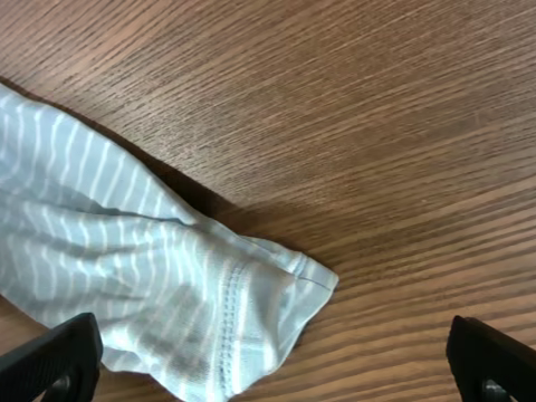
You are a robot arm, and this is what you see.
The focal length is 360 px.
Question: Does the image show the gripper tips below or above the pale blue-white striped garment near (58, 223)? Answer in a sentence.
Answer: In the image, the gripper tips are below the pale blue-white striped garment near (58, 223).

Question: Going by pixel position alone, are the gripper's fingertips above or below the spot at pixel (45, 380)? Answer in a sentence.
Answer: In the image, the gripper's fingertips are above the spot at pixel (45, 380).

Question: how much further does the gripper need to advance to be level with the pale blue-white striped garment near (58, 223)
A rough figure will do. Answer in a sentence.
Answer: Looking down the gripper's axis, the fingertips are behind the pale blue-white striped garment by 10 centimetres.

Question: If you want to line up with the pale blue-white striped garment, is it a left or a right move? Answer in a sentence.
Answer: The pale blue-white striped garment is positioned to the gripper's left.

